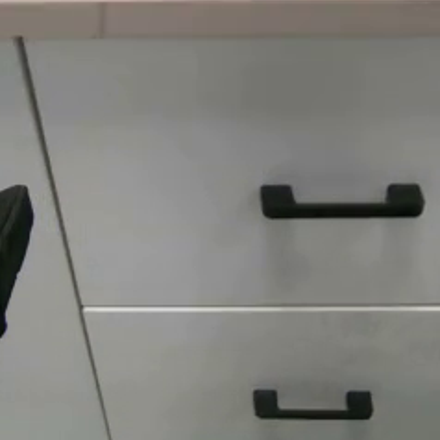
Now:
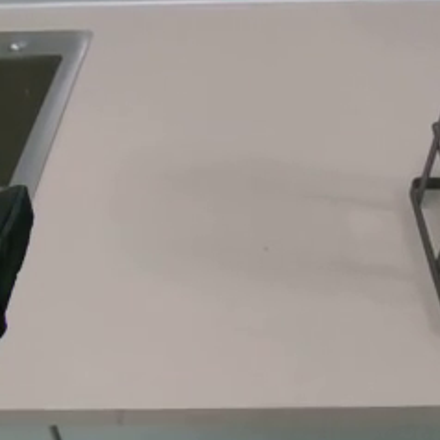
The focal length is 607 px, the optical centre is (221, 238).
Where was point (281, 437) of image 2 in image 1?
[285, 81]
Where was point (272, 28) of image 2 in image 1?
out of view
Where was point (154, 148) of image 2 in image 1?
out of view
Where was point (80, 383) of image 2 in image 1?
out of view
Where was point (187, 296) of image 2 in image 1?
out of view
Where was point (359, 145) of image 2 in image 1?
out of view
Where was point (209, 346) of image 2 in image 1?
out of view
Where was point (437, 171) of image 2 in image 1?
out of view
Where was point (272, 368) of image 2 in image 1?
out of view
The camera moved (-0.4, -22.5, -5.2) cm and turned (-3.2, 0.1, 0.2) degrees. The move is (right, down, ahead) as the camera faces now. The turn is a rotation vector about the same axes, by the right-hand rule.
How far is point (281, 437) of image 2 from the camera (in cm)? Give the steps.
Same point in image 1: (285, 81)
Lens distortion: small
Without the rotation = (285, 81) rotated by (3.2, -0.1, -0.2) degrees = (284, 44)
Disparity in y = 44 - 437 = -393 px
Pixels from centre = 44 - 238 = -194 px
Depth = (focal length * move down - pixels from centre * move ahead) / disparity = (607 * (-22.5) - (-194) * (-5.2)) / (-393) = (-13657.5 - 1008.8) / (-393) = -14666.3 / (-393) = 37.3 cm
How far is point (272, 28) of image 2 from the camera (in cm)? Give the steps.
Same point in image 1: out of view, so can't triangulate
Estimated depth: about 68.3 cm
